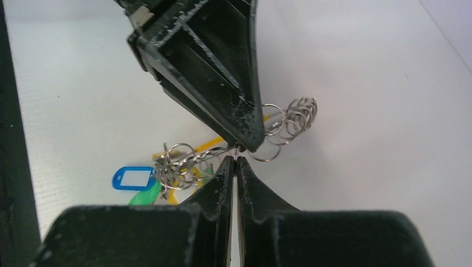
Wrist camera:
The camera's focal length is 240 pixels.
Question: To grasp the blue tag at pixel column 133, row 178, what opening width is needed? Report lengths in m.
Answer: I'd put it at 0.02 m.

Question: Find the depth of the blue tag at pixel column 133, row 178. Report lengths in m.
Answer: 0.23 m.

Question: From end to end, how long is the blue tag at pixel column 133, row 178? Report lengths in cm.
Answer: It's about 4 cm long.

